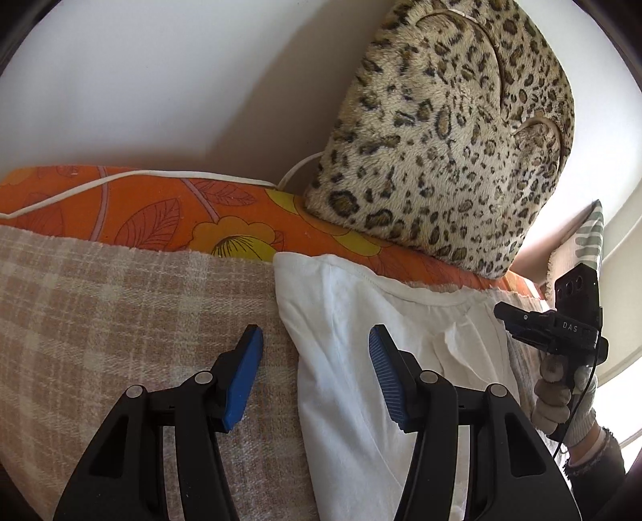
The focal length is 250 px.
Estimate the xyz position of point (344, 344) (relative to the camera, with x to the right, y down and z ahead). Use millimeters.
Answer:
(15, 41, 124)

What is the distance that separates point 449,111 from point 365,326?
0.20m

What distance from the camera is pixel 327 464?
0.09 meters

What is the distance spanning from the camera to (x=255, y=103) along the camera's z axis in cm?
21.6

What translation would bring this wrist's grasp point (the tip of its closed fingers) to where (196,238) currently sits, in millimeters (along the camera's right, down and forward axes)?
(-77, -53, 16)

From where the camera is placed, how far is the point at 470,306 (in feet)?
0.71

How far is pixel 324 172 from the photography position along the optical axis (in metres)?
0.19

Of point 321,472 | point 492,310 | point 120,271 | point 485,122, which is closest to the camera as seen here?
point 321,472

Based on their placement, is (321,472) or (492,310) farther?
(492,310)

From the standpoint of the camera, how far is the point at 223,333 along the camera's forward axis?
0.380 ft

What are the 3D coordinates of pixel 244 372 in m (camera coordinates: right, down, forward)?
(-0.025, 0.038, 0.080)

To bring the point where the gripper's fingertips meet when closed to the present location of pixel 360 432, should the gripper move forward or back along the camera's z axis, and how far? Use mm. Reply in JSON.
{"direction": "back", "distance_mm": 30}

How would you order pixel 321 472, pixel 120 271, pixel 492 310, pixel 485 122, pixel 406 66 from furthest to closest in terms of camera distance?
1. pixel 492 310
2. pixel 485 122
3. pixel 406 66
4. pixel 120 271
5. pixel 321 472

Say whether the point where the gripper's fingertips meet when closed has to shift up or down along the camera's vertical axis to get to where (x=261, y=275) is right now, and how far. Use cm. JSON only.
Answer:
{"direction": "up", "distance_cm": 2.9}

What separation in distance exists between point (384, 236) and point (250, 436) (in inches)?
7.70

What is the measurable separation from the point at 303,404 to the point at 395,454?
6.2 centimetres

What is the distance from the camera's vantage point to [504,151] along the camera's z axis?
0.20m

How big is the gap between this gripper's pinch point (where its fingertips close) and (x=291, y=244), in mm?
72

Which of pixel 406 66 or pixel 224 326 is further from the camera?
pixel 406 66

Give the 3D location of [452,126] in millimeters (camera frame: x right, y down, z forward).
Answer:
(125, -130, 176)

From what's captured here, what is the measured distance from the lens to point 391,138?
176 millimetres

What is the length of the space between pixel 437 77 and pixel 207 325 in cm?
24.8

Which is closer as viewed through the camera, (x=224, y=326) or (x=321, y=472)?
(x=321, y=472)

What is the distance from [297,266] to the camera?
0.444 ft

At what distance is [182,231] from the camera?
0.14 metres

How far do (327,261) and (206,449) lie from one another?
0.12 m

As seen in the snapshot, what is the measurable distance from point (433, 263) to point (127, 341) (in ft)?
0.91
